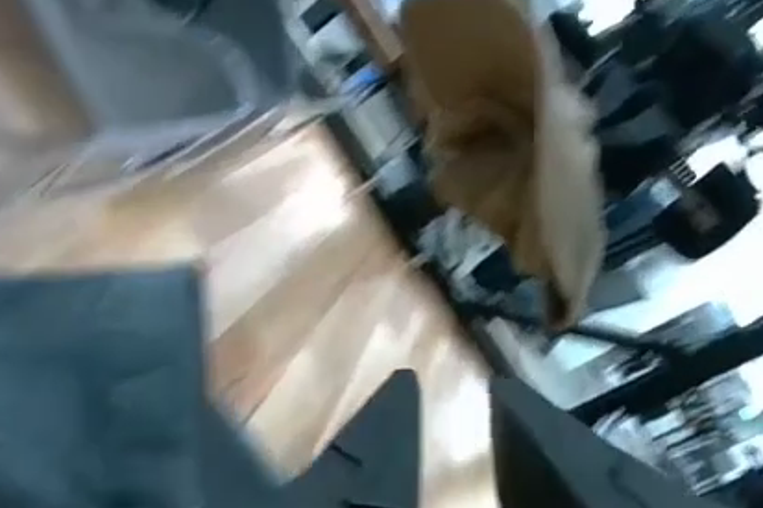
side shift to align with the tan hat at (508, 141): 4 centimetres to the right
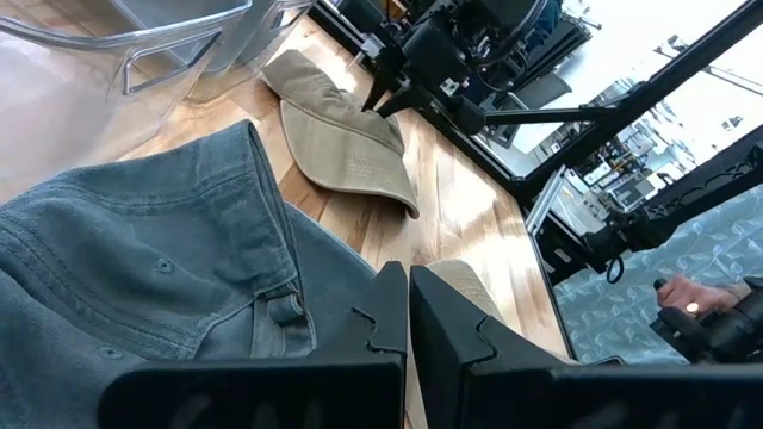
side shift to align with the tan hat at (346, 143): 5 centimetres to the left
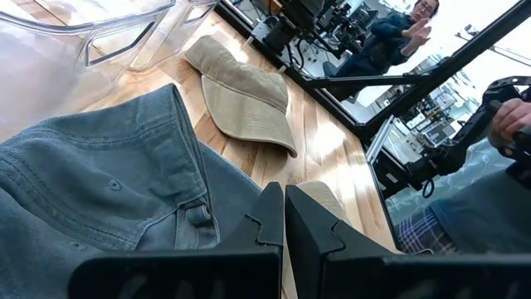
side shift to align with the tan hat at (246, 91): 5 centimetres to the left
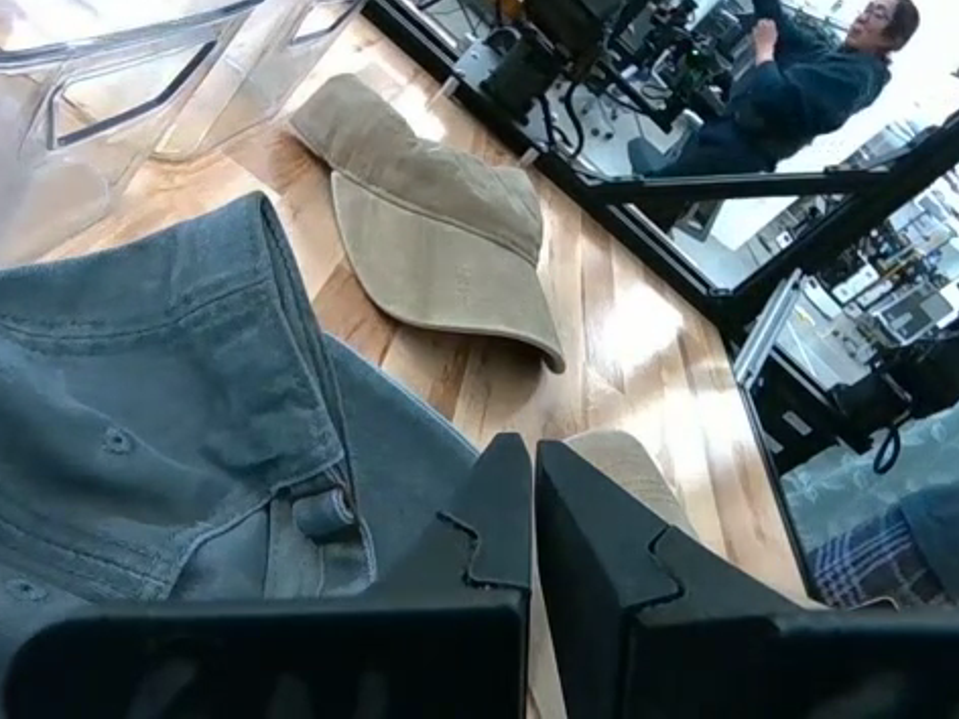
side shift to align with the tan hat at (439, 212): 5 centimetres to the left
